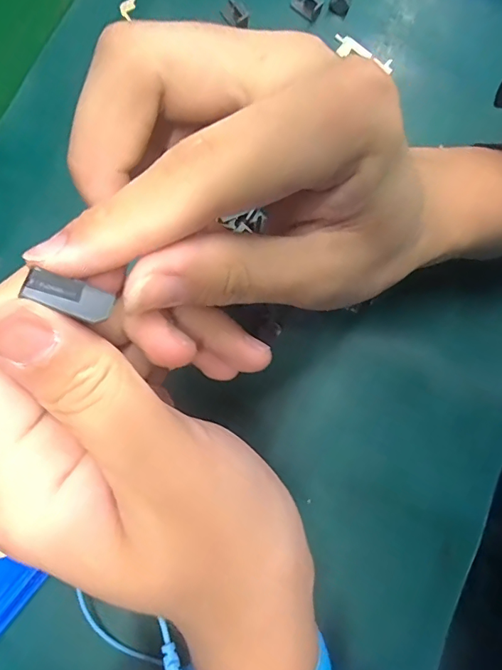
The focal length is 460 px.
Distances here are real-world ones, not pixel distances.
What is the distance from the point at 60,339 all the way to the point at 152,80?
6.9 centimetres

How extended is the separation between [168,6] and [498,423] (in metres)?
0.333

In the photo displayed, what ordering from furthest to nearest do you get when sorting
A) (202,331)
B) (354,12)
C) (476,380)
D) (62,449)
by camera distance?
1. (354,12)
2. (476,380)
3. (202,331)
4. (62,449)

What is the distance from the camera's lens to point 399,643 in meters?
0.255

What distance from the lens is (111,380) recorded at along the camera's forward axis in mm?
122

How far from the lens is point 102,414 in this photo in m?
0.119

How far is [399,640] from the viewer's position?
25.6cm

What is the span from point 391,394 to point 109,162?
20.6 cm

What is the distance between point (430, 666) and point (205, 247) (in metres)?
0.262

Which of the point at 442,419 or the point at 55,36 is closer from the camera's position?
the point at 442,419

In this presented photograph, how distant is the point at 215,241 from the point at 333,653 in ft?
0.774

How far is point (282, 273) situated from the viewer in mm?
140

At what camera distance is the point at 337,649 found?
0.250 m

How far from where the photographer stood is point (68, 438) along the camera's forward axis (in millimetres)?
122

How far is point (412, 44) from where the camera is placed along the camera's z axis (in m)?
0.305

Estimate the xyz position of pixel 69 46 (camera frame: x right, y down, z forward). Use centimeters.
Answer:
(-11.9, -18.8, 29.8)

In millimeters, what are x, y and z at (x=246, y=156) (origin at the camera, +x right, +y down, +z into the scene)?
(-1, -45, 115)

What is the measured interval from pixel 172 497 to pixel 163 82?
0.106 m

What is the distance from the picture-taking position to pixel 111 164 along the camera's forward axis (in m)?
0.122

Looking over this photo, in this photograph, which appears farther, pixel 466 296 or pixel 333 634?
pixel 466 296

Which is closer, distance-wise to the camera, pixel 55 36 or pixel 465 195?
pixel 465 195

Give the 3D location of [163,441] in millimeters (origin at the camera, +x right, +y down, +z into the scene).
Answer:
(-23, 28, 121)

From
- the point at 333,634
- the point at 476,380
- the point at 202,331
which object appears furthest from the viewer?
the point at 476,380
